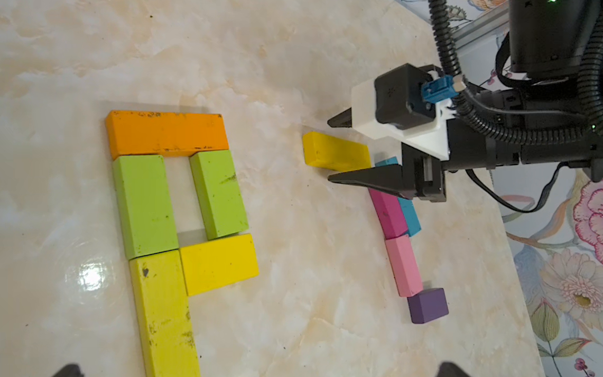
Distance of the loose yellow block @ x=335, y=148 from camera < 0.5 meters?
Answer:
yes
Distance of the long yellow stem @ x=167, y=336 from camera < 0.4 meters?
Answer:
yes
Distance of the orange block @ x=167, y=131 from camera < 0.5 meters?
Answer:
yes
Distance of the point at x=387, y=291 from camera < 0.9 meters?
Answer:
yes
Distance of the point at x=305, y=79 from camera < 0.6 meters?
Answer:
yes
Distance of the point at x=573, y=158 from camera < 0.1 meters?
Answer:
no
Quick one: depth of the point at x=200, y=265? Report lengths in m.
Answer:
about 0.229 meters
